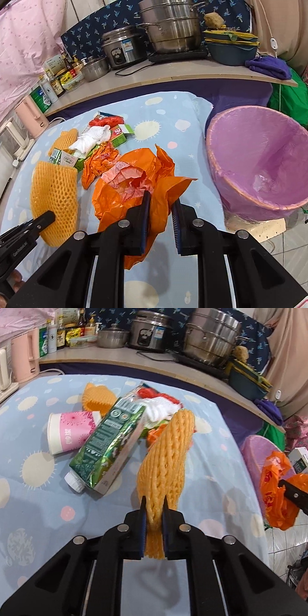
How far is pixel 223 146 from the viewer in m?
0.28

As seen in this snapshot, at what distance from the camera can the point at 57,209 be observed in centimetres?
17.7

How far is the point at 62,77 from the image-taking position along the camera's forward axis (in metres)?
0.84

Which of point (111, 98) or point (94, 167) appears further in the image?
point (111, 98)

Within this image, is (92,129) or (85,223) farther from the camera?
(92,129)

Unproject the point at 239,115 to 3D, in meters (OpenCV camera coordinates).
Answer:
(0.193, -0.089, 0.284)

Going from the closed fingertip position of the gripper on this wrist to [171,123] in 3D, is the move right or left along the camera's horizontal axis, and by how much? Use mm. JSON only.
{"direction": "right", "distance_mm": 33}

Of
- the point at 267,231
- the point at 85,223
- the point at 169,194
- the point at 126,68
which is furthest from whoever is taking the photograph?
the point at 126,68

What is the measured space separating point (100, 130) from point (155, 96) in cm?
23.6

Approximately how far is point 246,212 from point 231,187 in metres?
0.06

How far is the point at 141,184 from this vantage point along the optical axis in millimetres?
121

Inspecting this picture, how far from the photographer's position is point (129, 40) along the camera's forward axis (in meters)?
0.64

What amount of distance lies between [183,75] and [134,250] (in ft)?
1.67

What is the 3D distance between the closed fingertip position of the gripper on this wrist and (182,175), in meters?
0.12

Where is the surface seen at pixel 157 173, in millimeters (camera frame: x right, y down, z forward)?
(3, 17, 128)

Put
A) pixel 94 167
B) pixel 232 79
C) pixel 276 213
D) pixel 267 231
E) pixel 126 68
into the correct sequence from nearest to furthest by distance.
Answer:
pixel 276 213
pixel 94 167
pixel 267 231
pixel 232 79
pixel 126 68

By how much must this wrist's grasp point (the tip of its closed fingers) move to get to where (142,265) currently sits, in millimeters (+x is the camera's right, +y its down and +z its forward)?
(-25, 110, 29)

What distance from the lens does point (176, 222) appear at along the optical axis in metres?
0.08

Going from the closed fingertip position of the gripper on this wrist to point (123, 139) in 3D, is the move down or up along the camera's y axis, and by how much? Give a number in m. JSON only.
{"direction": "up", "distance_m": 0.073}

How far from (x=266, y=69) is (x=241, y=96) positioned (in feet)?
0.60

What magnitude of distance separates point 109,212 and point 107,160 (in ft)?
0.53

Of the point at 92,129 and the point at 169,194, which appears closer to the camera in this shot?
the point at 169,194

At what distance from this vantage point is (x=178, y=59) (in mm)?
583

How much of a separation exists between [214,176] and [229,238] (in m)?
0.15

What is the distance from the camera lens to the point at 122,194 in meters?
0.12

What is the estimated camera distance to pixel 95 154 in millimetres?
272

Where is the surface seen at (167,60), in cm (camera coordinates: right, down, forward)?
(6.2, -45.0, 60.5)
